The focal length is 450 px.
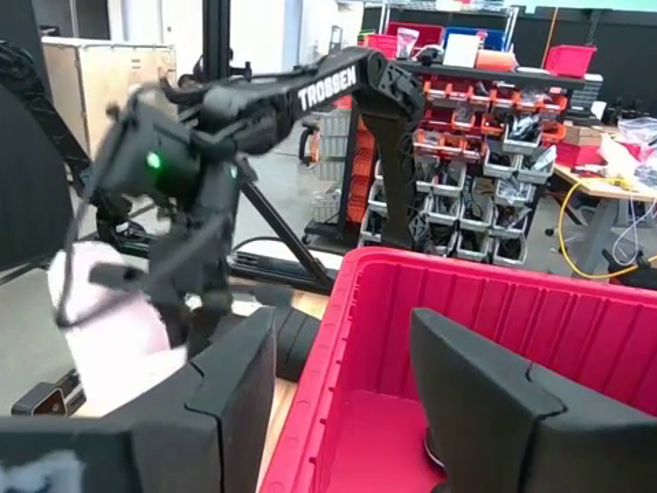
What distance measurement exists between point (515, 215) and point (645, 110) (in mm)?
2597

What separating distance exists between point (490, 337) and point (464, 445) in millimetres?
483

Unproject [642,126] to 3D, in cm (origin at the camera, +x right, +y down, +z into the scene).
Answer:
(170.7, -65.4, 250.5)

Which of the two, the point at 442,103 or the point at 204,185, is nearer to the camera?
the point at 204,185

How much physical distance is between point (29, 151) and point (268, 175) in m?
2.265

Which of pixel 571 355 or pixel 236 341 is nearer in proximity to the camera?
pixel 236 341

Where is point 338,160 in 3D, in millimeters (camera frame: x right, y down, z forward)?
(61, -568, 2943)

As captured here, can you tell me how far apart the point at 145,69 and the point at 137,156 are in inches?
154.90

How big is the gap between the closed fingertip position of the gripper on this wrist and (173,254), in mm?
267

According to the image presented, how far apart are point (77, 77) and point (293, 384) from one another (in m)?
3.409

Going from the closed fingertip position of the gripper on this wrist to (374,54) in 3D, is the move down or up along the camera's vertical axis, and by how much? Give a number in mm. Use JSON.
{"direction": "up", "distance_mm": 242}

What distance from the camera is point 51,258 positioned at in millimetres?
2360

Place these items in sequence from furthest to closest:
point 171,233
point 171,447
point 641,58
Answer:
point 641,58 > point 171,233 > point 171,447

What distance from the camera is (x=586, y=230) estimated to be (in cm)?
279.3

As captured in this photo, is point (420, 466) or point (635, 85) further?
point (635, 85)

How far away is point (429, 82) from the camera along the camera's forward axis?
2162mm

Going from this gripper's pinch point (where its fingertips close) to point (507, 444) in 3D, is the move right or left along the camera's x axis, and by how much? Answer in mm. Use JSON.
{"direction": "right", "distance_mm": 23}

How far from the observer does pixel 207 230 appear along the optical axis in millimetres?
366

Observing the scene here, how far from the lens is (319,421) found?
0.280 metres

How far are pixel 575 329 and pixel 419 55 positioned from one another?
1954 mm

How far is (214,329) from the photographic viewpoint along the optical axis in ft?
1.280

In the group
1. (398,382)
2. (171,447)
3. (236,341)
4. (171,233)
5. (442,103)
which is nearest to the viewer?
(171,447)

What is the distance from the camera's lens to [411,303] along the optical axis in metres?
0.528

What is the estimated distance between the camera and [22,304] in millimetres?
1963

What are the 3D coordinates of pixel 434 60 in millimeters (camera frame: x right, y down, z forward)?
(508, -897, 2166)

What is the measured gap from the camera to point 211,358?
7.5 cm

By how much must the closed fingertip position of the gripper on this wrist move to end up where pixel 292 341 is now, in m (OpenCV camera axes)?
(-0.054, 0.111, 0.492)
